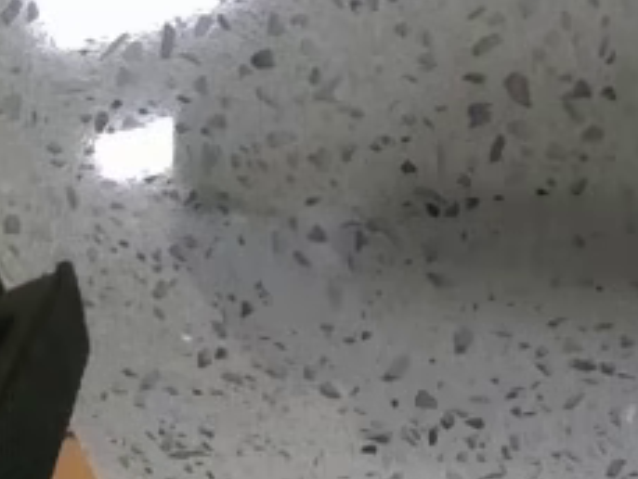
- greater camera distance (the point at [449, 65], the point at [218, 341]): the point at [218, 341]
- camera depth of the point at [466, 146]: 14.2 cm
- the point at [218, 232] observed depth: 15.4 cm
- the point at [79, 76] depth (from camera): 14.7 cm
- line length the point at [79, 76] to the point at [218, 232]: 3.3 cm
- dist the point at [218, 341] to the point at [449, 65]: 6.3 cm
